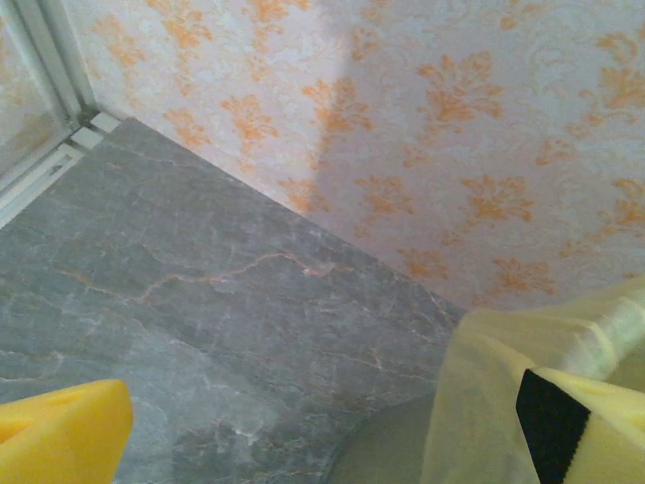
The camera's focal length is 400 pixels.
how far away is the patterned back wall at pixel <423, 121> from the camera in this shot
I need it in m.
0.279 m from the camera.
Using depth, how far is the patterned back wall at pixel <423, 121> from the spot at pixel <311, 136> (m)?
Roughly 0.102 m in a straight line.
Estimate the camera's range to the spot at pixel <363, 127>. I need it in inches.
It's about 12.2 in away.
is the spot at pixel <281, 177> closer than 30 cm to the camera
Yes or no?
No
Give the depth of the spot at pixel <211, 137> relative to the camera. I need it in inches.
I'd estimate 16.1 in.
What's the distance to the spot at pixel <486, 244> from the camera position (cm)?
About 34.5 cm from the camera.
